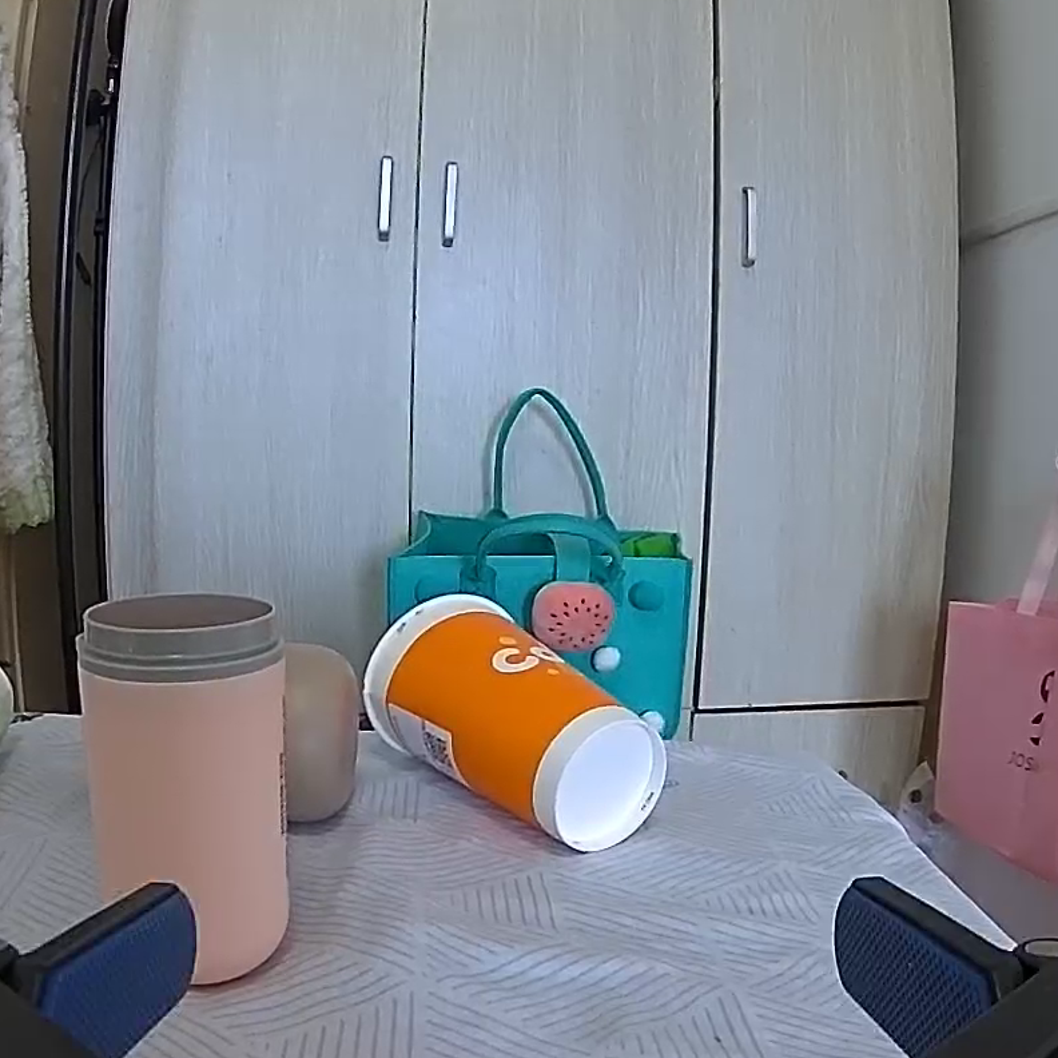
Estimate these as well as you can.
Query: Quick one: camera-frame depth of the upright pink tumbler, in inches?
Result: 10.4
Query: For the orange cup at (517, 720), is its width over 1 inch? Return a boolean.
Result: true
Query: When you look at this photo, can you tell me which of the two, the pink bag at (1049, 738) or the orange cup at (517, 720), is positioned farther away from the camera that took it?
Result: pink bag
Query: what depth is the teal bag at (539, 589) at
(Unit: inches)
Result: 36.9
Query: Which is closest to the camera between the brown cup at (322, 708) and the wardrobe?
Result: brown cup
